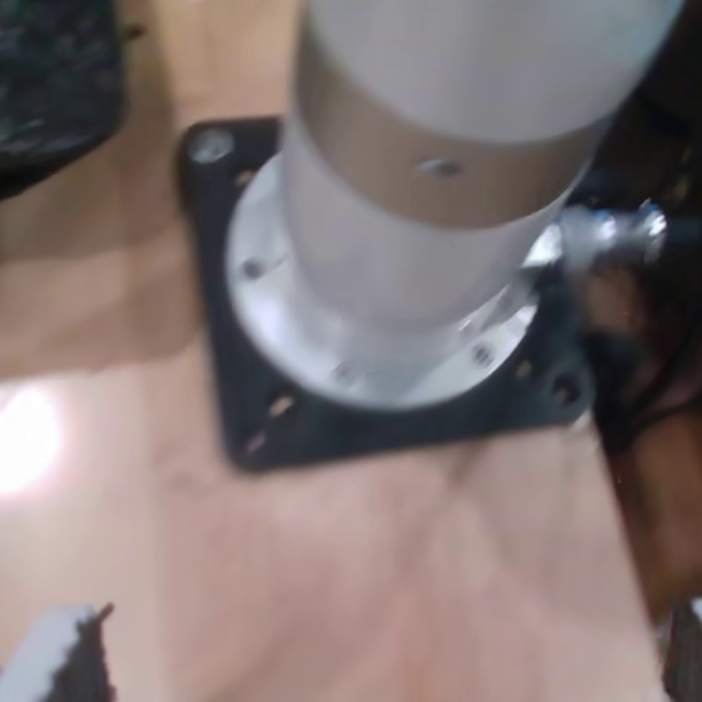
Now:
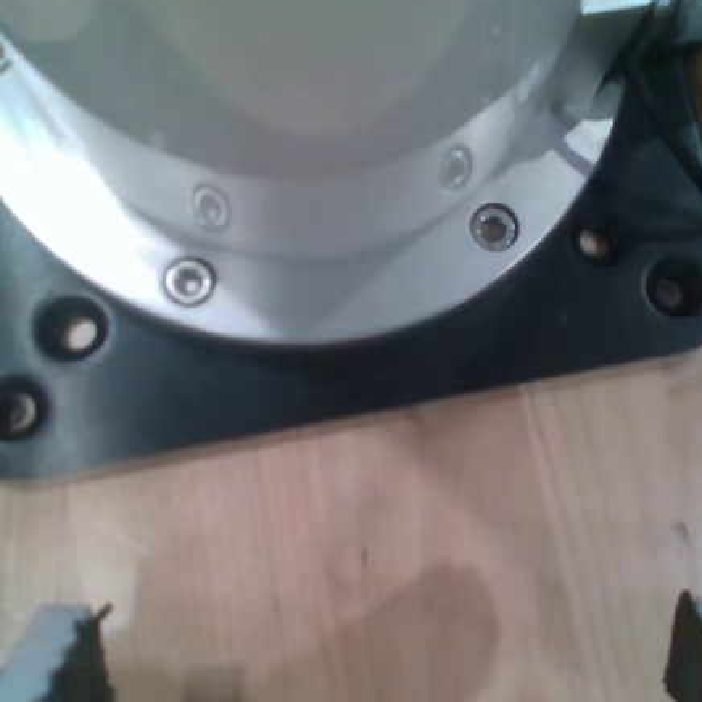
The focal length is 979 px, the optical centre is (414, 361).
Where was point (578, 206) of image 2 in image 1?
[519, 348]
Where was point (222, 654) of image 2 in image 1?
[351, 559]
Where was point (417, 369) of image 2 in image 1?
[444, 424]
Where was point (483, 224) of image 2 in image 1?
[477, 352]
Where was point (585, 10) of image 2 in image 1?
[524, 264]
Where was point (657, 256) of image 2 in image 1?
[556, 373]
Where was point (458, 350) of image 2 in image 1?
[463, 415]
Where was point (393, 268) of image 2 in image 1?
[436, 372]
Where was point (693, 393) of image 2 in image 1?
[575, 441]
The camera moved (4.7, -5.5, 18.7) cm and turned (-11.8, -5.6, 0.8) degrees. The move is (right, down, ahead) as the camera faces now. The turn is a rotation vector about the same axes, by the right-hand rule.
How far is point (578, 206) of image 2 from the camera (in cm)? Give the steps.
Match in image 1: (519, 348)
Lens distortion: small
Without the rotation = (519, 348) rotated by (11.8, 5.6, -0.8) degrees = (620, 139)
Parallax in y = 139 - 206 = -67 px
Pixels from centre = 139 - 361 = -222 px
Depth = (focal length × move down - pixels from centre × move ahead) / parallax = (979 × (-5.5) - (-222) × 18.7) / (-67) = (-5384.5 - (-4151.4)) / (-67) = -1233.1 / (-67) = 18.4 cm
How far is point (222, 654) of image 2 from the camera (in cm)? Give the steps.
Match in image 1: (351, 559)
Lens distortion: small
Without the rotation = (351, 559) rotated by (11.8, 5.6, -0.8) degrees = (449, 355)
Parallax in y = 355 - 654 = -299 px
Pixels from centre = 355 - 361 = -6 px
Depth = (focal length × move down - pixels from centre × move ahead) / parallax = (979 × (-5.5) - (-6) × 18.7) / (-299) = (-5384.5 - (-112.2)) / (-299) = -5272.3 / (-299) = 17.6 cm
